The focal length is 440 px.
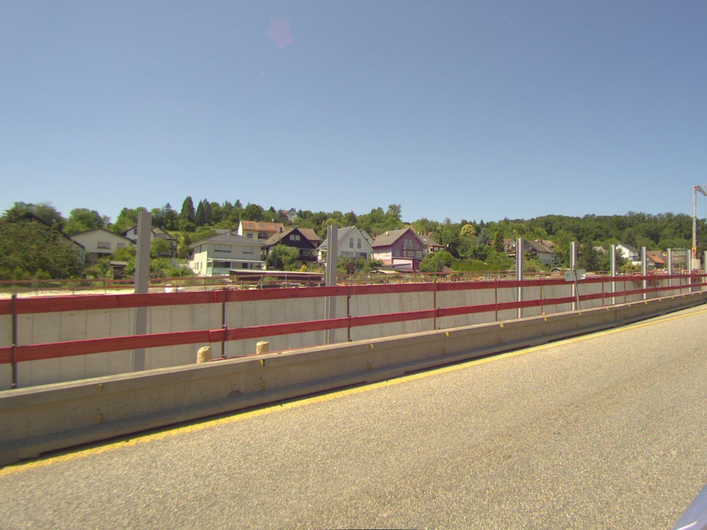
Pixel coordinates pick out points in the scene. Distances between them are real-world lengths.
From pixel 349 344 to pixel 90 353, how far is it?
19.4 m

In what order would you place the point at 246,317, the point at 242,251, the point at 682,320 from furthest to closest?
1. the point at 242,251
2. the point at 246,317
3. the point at 682,320

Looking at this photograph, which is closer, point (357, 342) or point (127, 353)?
point (127, 353)

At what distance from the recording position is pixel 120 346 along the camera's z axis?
28.7m

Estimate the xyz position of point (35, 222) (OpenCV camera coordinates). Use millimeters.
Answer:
(-44148, -5650, 63198)

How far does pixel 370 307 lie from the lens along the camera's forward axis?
41.2 m

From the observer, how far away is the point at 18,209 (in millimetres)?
61045

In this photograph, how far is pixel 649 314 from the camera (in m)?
12.2

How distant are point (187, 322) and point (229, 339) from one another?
10.7ft

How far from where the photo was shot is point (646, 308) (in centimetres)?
1226

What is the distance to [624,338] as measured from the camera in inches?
346

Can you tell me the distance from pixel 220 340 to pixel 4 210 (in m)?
46.7

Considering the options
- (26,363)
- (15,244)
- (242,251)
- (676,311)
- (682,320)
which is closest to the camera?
(682,320)

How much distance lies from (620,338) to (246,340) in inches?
1129

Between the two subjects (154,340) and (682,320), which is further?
(154,340)

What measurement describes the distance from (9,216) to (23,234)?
10231 mm

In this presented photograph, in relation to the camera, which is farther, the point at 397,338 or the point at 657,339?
the point at 397,338

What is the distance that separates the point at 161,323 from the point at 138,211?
23.0 m

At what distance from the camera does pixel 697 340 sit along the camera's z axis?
8.38 m

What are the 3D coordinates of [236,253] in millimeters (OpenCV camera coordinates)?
(-20921, -2024, 79973)

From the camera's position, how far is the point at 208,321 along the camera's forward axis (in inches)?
1276

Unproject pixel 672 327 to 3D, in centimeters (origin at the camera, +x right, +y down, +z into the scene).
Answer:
(782, 146, 1041)

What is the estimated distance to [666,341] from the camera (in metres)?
8.29
